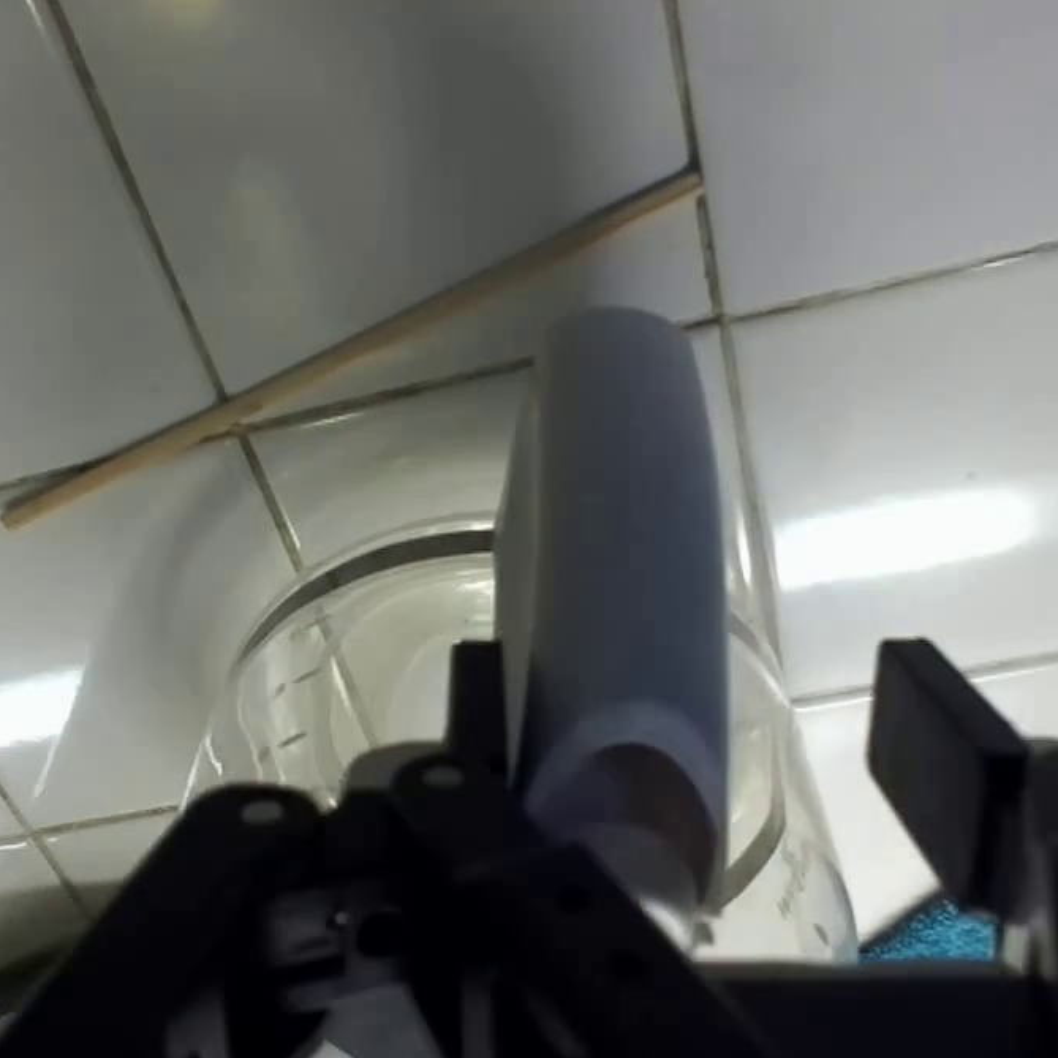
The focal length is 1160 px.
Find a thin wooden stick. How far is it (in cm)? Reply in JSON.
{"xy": [530, 261], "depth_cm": 24.0}
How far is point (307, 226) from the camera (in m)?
0.238
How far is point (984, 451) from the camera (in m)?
0.263
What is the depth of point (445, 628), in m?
0.295
